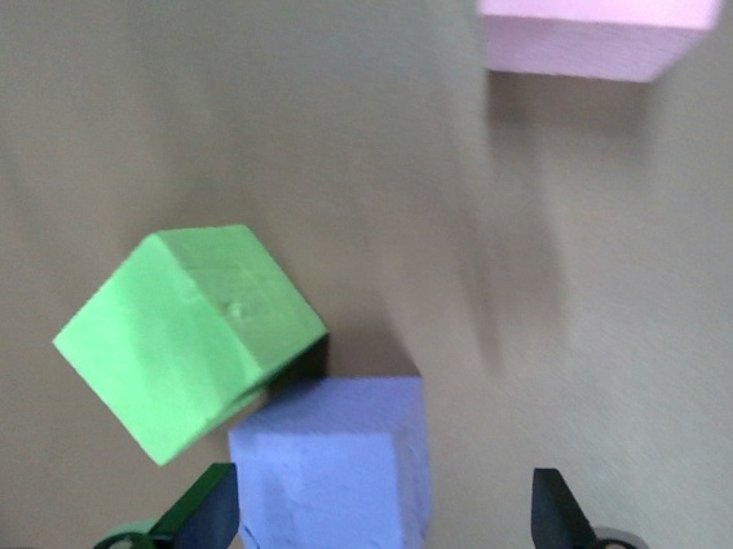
After exchanging the two side halves of this picture, would the right half contain the pink block at [618, 34]?
No

Is nudging the green block at [199, 318] to the left in the camera frame the way to close the gap between it and the gripper?
No

Which direction would be a mistaken instruction for sliding from the green block at [199, 318] over to the pink block at [618, 34] in this image, left or right?
Left

A curtain is lowered over the photo from its top edge. Which of the pink block at [618, 34] or the green block at [199, 318] gets covered first?
The pink block

